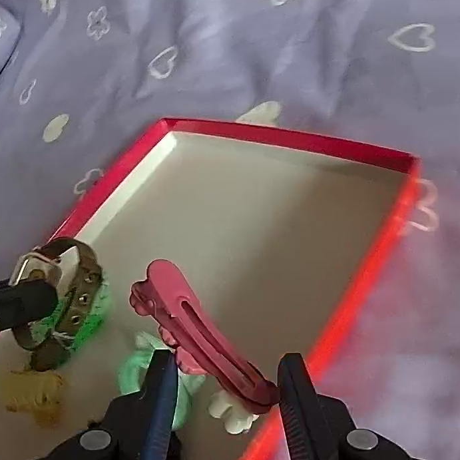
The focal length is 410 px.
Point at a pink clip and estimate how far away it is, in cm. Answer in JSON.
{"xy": [165, 294], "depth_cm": 13.1}
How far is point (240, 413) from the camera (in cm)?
12.8
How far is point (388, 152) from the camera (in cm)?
20.9
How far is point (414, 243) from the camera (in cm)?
19.9
